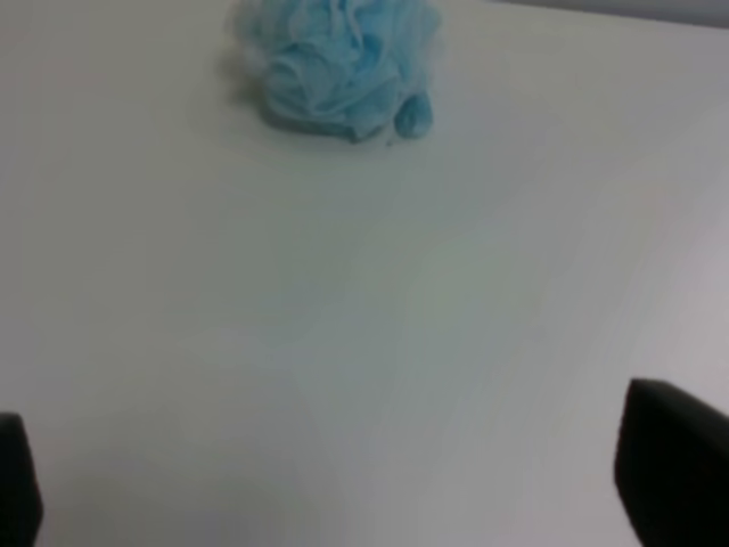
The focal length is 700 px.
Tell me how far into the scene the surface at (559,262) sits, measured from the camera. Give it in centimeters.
45.9cm
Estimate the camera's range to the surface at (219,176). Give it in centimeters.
51.1cm
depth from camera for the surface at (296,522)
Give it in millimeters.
364mm
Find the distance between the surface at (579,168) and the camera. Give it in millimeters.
508mm
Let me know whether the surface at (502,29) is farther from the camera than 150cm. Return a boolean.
false
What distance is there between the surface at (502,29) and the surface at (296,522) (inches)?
17.7in
